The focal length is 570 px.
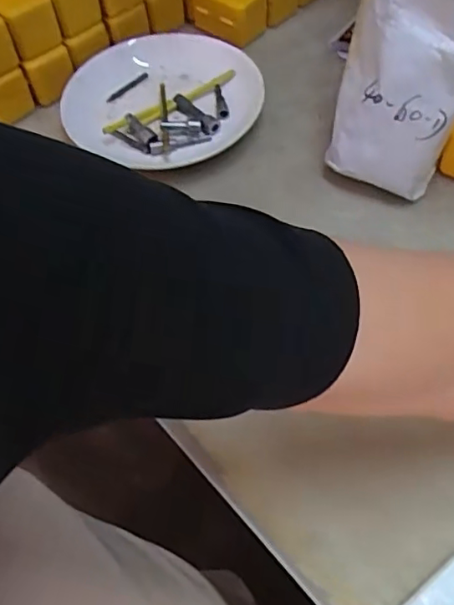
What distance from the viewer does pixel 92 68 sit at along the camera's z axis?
0.619m

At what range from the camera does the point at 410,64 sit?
1.417 ft

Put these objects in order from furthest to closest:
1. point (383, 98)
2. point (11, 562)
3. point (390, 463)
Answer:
point (11, 562) → point (383, 98) → point (390, 463)

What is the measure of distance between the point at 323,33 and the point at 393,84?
0.247 metres

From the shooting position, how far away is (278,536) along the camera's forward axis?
15.16 inches

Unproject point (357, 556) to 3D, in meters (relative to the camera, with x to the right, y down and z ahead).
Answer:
(0.084, 0.163, 0.376)

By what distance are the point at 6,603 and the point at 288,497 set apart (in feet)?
0.965

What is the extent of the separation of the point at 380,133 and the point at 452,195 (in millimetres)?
96

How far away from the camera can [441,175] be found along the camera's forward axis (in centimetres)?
52.9

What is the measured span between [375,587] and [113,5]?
585 mm

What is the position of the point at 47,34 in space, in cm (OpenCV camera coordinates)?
(-18.5, -27.5, 57.8)

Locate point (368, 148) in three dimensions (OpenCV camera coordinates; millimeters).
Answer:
(120, -132, 485)

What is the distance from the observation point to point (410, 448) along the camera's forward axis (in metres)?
0.403

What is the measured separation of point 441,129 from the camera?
447mm

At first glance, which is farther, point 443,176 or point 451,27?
point 443,176

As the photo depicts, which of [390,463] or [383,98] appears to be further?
[383,98]

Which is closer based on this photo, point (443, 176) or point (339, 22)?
point (443, 176)

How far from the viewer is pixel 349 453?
40.8cm

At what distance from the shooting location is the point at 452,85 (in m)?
0.414

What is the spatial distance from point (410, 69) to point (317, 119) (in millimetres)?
154

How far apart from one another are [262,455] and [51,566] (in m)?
0.249

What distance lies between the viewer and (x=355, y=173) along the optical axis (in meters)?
0.508

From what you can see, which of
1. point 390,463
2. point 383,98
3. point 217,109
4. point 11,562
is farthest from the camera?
point 217,109
